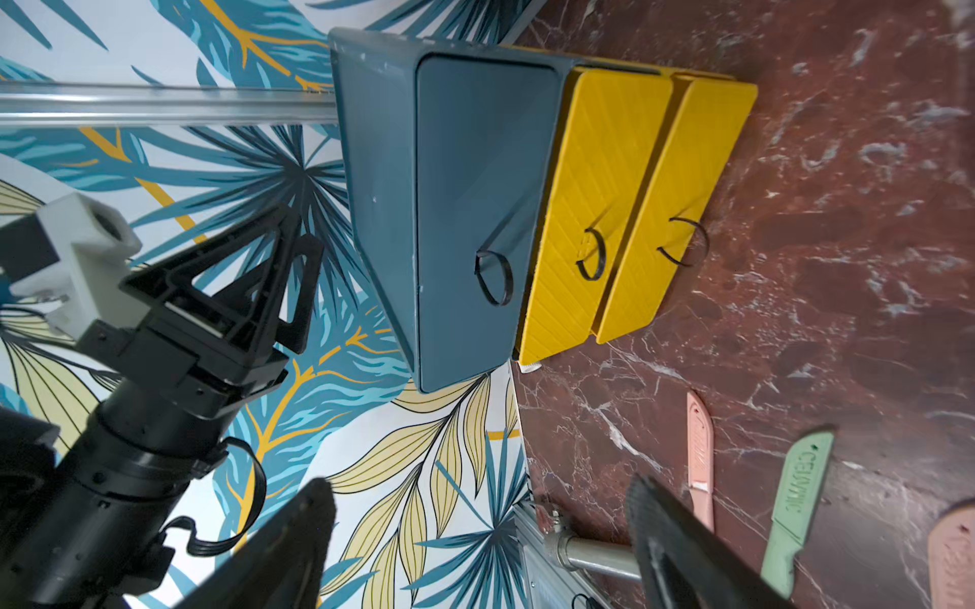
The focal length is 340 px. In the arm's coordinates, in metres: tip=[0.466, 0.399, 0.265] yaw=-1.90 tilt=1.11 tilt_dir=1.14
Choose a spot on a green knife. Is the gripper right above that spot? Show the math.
Green knife: at (807, 460)
Spot straight below the gripper: (866, 322)
Error right in the image ~ 0.000 m
Error up in the image ~ -0.095 m
Image right, in the arm's axes = (cos(yaw), sin(yaw)) = (cos(-1.90), sin(-1.90)) = (-0.323, -0.946)
Image up, in the arm's axes = (-sin(yaw), cos(yaw)) = (0.946, -0.323)
Move = error right * image right + error up * image up = 0.000 * (-0.323, -0.946) + (-0.095) * (0.946, -0.323) = (-0.090, 0.031) m
Target = tip + move = (0.466, 0.399) + (-0.090, 0.031) = (0.376, 0.430) m
Distance to move = sqrt((-0.090)**2 + 0.031**2) = 0.095 m
Lined up (within 0.02 m)? 0.095 >= 0.02, so no
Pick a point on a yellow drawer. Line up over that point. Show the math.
Yellow drawer: at (617, 108)
Spot straight below the gripper: (866, 322)
Error right in the image ~ -0.088 m
Error up in the image ~ 0.104 m
Image right, in the arm's axes = (cos(yaw), sin(yaw)) = (cos(-1.90), sin(-1.90)) = (-0.323, -0.946)
Image up, in the arm's axes = (-sin(yaw), cos(yaw)) = (0.946, -0.323)
Move = error right * image right + error up * image up = -0.088 * (-0.323, -0.946) + 0.104 * (0.946, -0.323) = (0.127, 0.050) m
Target = tip + move = (0.466, 0.399) + (0.127, 0.050) = (0.593, 0.449) m
Distance to move = sqrt(0.127**2 + 0.050**2) = 0.136 m
Lined up before the move (within 0.02 m)? 0.136 >= 0.02, so no
